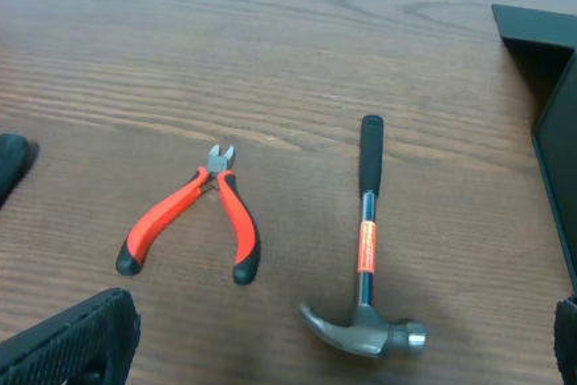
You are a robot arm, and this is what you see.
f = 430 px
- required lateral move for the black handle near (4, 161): left
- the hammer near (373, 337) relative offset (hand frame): right: 0.5 inches, down: 3.9 inches and forward: 3.3 inches
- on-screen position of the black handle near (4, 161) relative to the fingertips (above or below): above
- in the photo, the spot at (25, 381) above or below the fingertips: below
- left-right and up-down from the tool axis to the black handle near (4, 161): left: 8.4 inches and down: 1.7 inches
